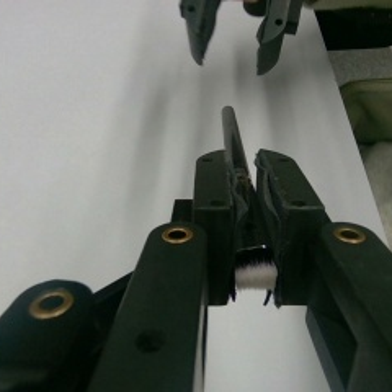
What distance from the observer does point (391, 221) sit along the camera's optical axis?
23.3 centimetres

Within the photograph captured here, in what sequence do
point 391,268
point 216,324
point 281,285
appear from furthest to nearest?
point 216,324, point 281,285, point 391,268

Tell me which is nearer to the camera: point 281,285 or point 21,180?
point 281,285

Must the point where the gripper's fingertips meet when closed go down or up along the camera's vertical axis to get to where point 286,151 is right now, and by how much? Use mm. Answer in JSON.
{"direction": "up", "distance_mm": 34}

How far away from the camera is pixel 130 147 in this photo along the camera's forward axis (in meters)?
0.255

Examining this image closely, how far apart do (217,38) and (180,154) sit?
0.155 meters

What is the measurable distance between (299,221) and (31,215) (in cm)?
18.6

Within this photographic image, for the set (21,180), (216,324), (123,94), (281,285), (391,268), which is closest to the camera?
(391,268)

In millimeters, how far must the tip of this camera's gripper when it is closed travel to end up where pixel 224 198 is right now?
23

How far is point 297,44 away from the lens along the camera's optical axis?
334 millimetres

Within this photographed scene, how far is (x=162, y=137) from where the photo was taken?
0.854ft

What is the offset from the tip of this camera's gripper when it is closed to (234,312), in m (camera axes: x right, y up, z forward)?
(0.003, -0.058, 0.072)

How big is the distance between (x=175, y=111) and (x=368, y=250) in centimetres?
22.7

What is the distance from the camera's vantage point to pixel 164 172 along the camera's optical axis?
0.241m

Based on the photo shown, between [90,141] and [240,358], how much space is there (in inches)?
6.99

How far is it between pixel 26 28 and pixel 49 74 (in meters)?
0.087

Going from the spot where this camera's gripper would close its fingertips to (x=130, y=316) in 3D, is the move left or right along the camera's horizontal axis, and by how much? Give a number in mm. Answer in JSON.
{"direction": "left", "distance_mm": 27}

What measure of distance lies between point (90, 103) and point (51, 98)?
0.107 feet

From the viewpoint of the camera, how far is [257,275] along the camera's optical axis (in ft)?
0.290

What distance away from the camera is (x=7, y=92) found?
0.296 meters

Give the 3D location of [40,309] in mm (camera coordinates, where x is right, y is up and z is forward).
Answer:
(-27, -20, 62)

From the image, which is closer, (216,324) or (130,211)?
(216,324)

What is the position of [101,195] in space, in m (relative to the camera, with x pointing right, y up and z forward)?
(-0.059, 0.000, 0.230)

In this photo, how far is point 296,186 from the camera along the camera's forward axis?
0.308 ft

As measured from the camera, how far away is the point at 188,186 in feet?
0.765

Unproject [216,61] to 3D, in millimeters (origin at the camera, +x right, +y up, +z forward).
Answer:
(19, 121, 318)

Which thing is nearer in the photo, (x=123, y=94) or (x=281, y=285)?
(x=281, y=285)
